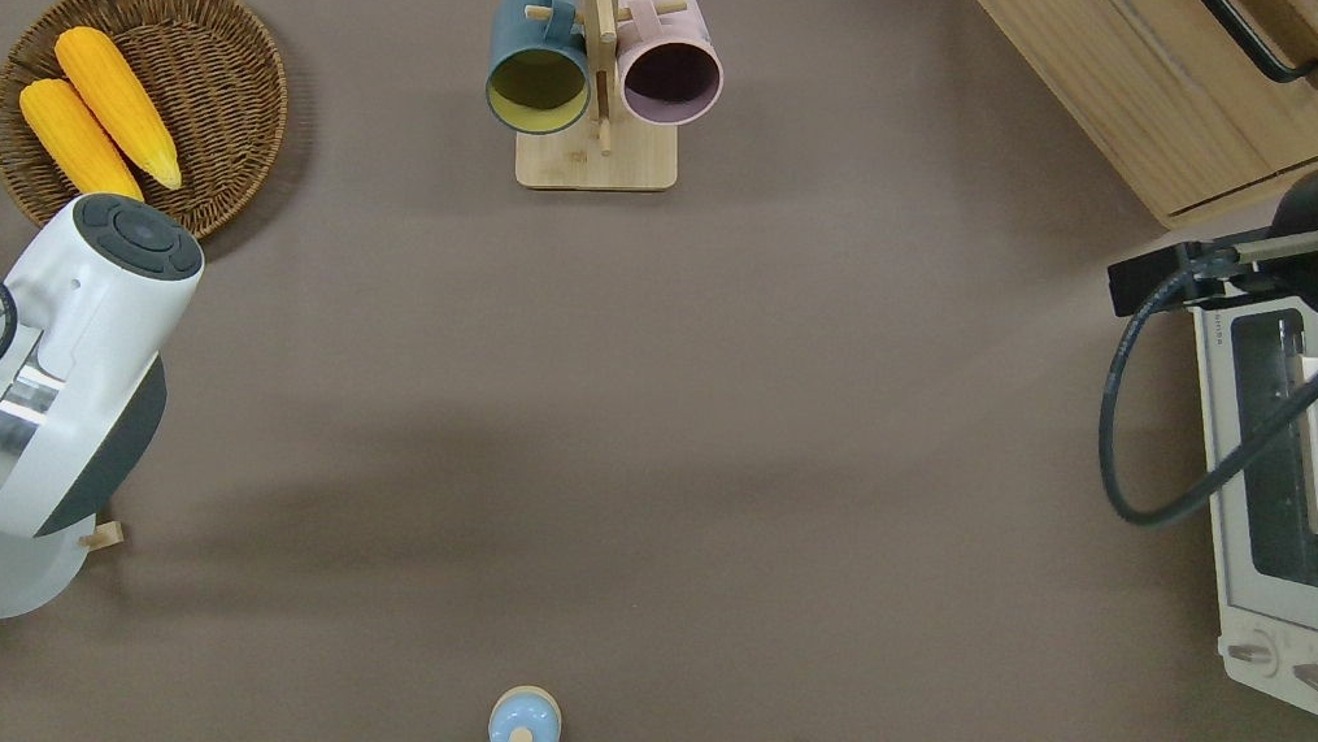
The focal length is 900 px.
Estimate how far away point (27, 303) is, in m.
0.474
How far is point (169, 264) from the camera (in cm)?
48.4
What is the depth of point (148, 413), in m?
0.473
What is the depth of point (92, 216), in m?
0.470
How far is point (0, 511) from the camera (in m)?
0.424
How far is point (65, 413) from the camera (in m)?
0.431
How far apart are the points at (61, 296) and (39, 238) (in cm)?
4.4
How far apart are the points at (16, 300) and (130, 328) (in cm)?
7.1
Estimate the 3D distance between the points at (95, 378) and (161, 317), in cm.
4.9
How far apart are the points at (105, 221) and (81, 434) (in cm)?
11.2
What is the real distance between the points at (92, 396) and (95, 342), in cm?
2.7
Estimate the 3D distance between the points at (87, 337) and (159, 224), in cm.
8.0
